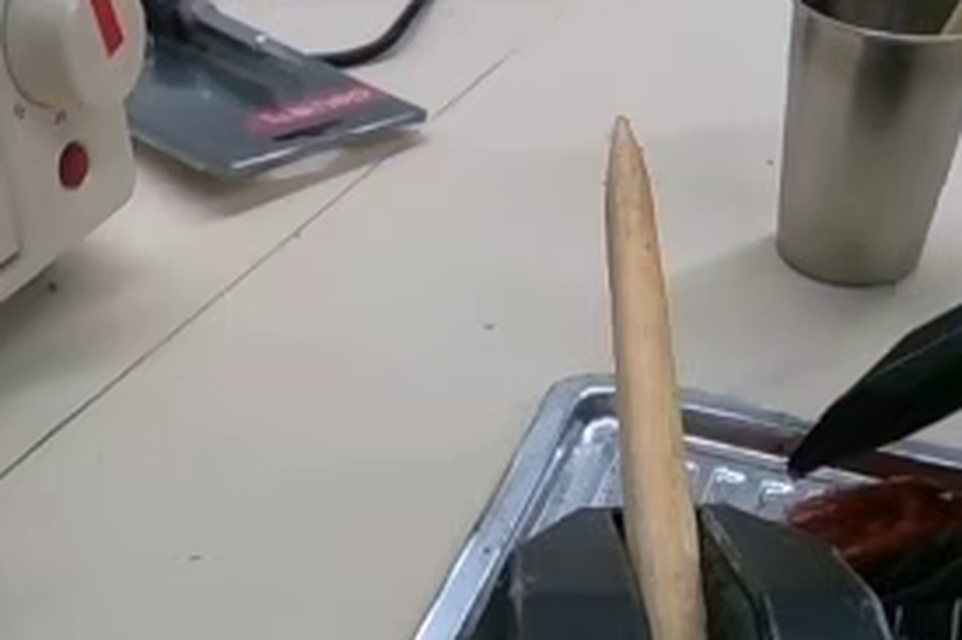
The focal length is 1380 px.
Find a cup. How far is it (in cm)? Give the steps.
Position in the image: (883, 82)
Edge pixels: (787, 120), (958, 130)
Apparent size = sqrt((958 - 787)**2 + (130 - 120)**2) = 171 px
Physical size ~ 5.3 cm
Distance = focal length * physical size / apparent size = 1380 * 5.3 / 171 = 42.8 cm
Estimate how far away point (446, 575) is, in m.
0.347
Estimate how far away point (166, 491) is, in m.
0.375
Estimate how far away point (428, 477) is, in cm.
37.8
